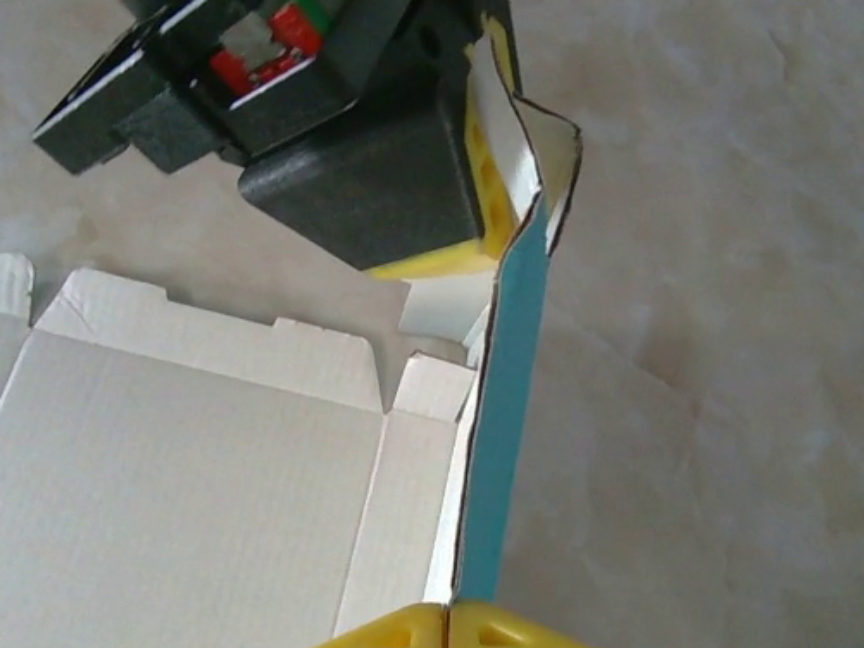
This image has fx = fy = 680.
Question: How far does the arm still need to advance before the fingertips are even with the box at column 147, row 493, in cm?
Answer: About 12.4 cm along the axis.

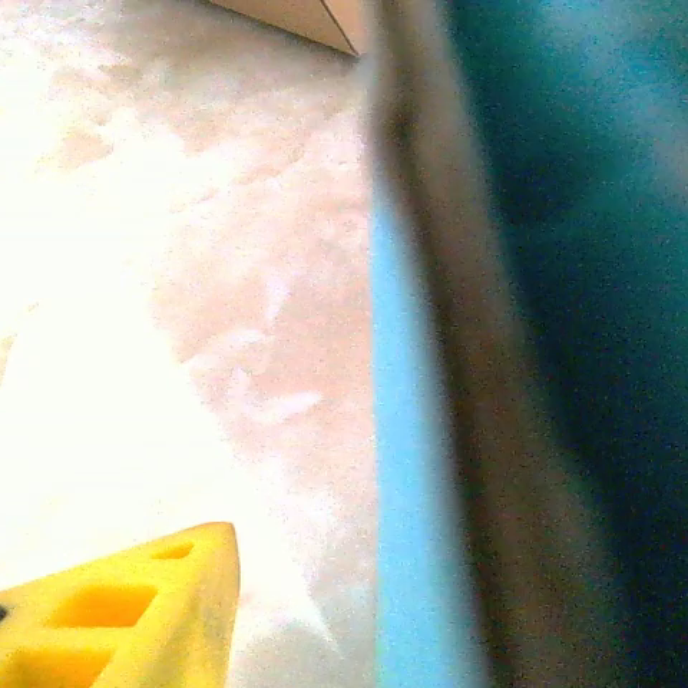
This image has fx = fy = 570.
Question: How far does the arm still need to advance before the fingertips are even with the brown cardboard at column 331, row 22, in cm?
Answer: About 16.8 cm along the axis.

